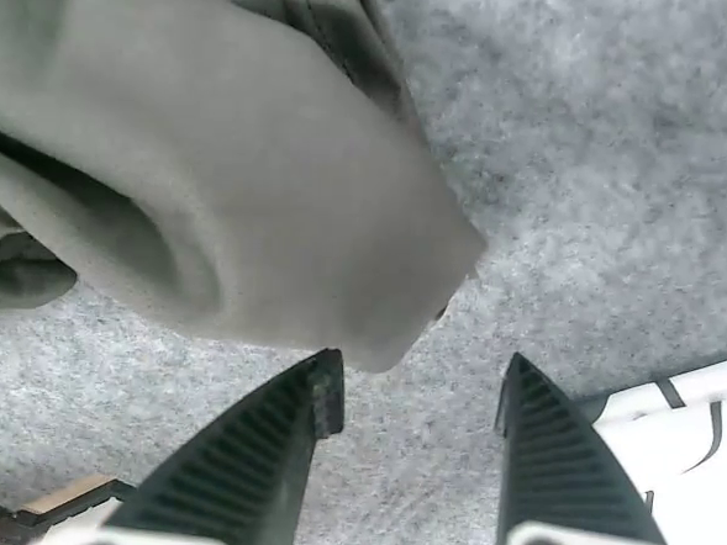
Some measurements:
Depth comparison of point column 565, row 270 and point column 378, row 392: the farther is point column 378, row 392.
The distance between the lens and point column 710, row 31 is 14.5 cm.
Point column 565, row 270 lies at a distance from point column 643, row 62 of about 6.6 cm.
Weighing point column 643, row 62 against point column 175, row 336 for camera distance, the nearer is point column 643, row 62.
The z-distance from the camera to point column 158, row 402 is 23.2 cm.
Point column 404, row 36 lies at roughly 15.2 cm from the camera.
